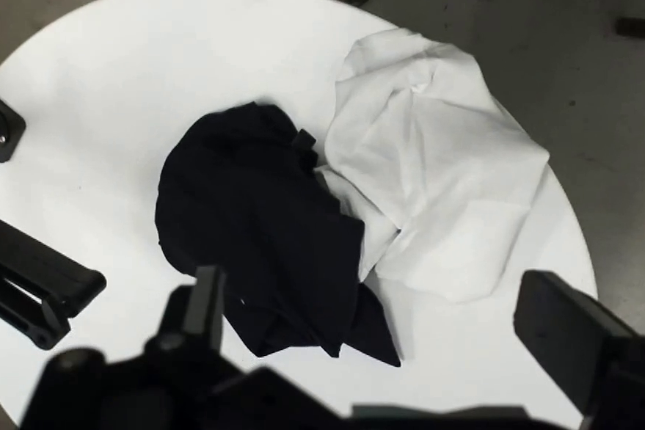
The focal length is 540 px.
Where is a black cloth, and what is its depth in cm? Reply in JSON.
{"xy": [251, 219], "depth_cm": 57.6}
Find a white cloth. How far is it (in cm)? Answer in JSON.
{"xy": [436, 164], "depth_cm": 52.3}
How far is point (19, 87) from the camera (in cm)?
70.0
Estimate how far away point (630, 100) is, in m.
1.205
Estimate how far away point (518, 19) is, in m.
1.215
